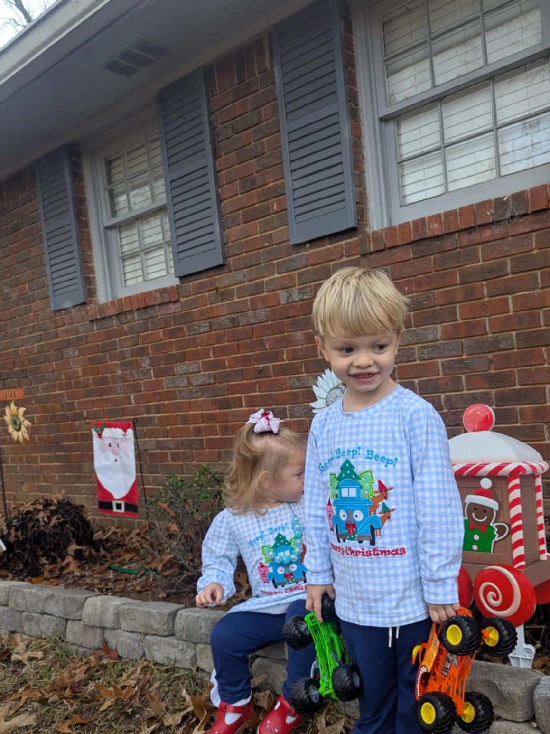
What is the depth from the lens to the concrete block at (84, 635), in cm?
378.5
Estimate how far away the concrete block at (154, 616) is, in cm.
340.0
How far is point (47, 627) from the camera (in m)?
4.00
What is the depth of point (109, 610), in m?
3.65
